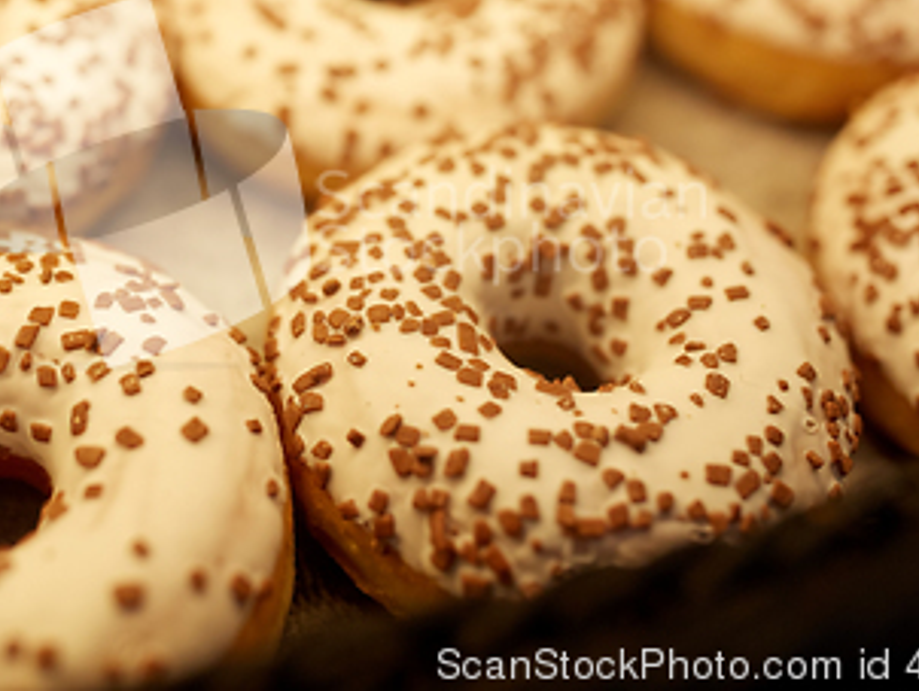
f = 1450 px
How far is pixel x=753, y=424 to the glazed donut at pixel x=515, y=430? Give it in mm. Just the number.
36
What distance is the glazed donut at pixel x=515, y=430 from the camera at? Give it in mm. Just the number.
210
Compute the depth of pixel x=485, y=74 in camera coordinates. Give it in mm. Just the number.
267
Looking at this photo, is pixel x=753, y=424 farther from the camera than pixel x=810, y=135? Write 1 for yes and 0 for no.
0
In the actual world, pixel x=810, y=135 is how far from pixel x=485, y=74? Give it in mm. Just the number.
82
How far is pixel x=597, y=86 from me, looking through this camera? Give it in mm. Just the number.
281
